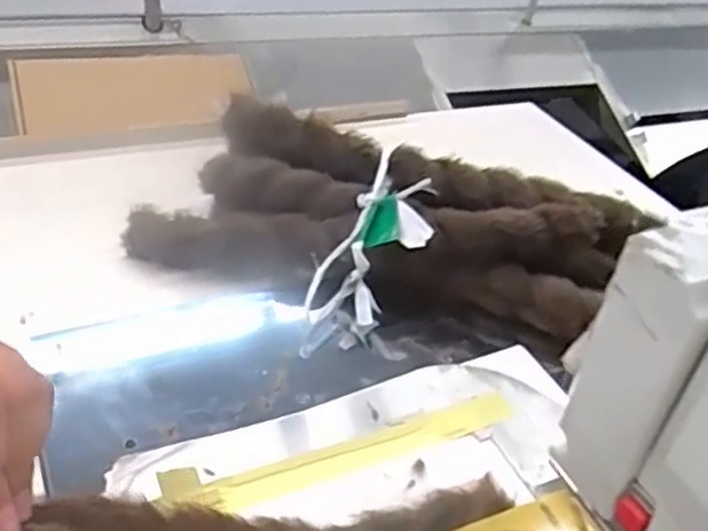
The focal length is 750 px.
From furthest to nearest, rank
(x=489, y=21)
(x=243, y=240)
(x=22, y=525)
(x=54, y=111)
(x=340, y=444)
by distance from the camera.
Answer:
(x=489, y=21) → (x=54, y=111) → (x=243, y=240) → (x=340, y=444) → (x=22, y=525)

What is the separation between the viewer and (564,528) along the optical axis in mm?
455

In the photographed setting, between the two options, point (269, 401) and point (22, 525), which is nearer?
point (22, 525)

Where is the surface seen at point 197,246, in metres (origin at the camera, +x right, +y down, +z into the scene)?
(-0.137, -0.017, 0.660)

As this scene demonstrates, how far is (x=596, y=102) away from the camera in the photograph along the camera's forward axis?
56.69 inches

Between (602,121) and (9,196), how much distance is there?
43.68 inches

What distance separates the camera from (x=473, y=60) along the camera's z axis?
1372mm

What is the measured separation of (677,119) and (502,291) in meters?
0.983

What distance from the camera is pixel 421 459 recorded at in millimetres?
496

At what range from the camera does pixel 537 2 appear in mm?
1430

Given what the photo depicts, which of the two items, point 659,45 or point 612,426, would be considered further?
point 659,45

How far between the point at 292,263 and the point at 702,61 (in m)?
1.258

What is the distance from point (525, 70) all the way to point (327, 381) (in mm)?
1019

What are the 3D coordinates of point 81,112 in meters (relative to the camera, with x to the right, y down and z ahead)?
(-0.381, -0.214, 1.053)

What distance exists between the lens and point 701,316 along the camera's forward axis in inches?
10.51

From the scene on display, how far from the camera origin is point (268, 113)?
72.6 cm

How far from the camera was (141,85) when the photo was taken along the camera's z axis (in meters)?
1.061

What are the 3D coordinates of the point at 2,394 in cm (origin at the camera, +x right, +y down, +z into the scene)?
(-11.3, 4.2, 24.3)

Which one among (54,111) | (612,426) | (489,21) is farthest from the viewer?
(489,21)

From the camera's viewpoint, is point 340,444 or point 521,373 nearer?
point 340,444

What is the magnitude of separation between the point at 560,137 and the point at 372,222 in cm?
50.0

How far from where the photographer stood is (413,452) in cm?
50.3

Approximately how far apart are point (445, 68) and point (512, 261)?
2.635 ft
